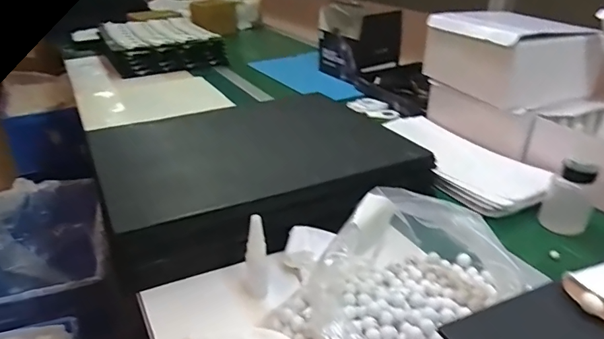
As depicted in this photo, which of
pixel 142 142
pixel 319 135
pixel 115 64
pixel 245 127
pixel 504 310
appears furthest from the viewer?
pixel 115 64

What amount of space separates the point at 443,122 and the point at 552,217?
0.373 meters

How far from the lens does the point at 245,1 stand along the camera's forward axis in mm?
2219

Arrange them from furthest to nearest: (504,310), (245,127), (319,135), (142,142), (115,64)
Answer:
1. (115,64)
2. (319,135)
3. (245,127)
4. (142,142)
5. (504,310)

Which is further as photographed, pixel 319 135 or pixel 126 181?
pixel 319 135

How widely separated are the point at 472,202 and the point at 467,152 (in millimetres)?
287

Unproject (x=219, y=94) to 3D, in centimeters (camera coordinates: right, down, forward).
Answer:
(-28.9, -26.1, 159.1)

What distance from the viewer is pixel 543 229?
0.755m

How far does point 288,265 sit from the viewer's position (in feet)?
2.006

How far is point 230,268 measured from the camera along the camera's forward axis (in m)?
0.616

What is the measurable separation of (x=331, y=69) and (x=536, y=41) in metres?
0.879

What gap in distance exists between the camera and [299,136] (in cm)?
101.2

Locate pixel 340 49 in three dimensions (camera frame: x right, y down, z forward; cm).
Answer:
(11.3, -36.1, 140.1)

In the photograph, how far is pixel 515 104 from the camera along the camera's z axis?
846 millimetres

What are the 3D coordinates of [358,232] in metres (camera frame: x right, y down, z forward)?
(0.064, 0.073, 0.529)

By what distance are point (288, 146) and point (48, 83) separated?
1.225 meters

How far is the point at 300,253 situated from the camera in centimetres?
61.0

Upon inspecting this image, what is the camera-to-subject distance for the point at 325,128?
44.77 inches

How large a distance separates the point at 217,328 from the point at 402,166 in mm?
377

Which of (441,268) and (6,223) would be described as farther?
(6,223)

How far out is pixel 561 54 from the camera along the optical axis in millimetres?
810

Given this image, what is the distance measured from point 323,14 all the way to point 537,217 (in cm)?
90.6

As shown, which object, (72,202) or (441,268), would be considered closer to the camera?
(441,268)
